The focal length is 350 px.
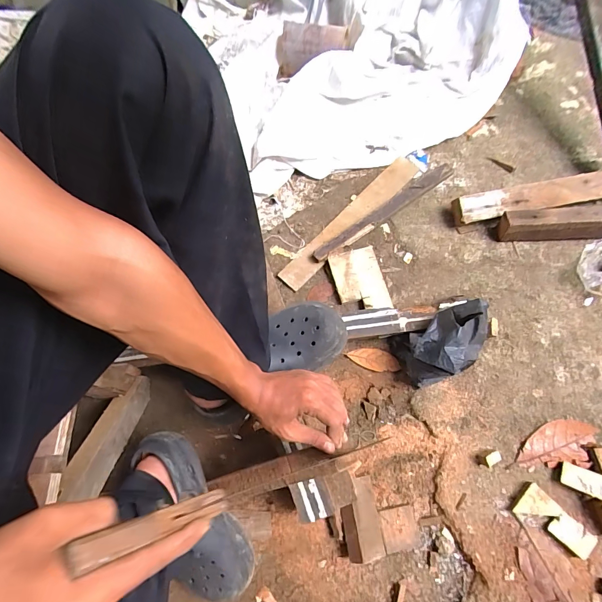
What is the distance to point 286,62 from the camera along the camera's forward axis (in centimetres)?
94.6

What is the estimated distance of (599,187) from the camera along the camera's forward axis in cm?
78.0

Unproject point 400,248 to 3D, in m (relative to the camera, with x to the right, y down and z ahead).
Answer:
(0.224, -0.119, 0.797)

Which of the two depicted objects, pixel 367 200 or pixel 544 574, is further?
pixel 367 200

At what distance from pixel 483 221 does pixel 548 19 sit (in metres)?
0.829

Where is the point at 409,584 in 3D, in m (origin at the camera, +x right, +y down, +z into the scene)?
(0.176, 0.461, 0.571)

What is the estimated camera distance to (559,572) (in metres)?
0.553

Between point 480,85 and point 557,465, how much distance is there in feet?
2.959

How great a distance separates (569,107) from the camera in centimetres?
93.2

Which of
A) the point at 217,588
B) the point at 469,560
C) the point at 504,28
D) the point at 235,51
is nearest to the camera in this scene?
the point at 217,588

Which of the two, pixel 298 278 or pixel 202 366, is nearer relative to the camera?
pixel 202 366

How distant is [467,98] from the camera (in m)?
0.925

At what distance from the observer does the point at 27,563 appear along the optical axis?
200mm

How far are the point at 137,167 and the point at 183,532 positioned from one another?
10.23 inches

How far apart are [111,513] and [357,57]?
1052 millimetres

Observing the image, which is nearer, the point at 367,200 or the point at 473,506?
the point at 473,506

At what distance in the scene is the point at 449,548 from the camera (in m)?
0.584

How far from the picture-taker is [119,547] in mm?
231

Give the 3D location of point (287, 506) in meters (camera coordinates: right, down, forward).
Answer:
(-0.024, 0.360, 0.613)

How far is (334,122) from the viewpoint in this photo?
0.887 metres

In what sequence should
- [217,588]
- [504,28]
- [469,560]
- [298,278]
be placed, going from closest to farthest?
[217,588] < [469,560] < [298,278] < [504,28]

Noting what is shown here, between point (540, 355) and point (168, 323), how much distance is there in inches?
27.76

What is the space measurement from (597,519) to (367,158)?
838mm
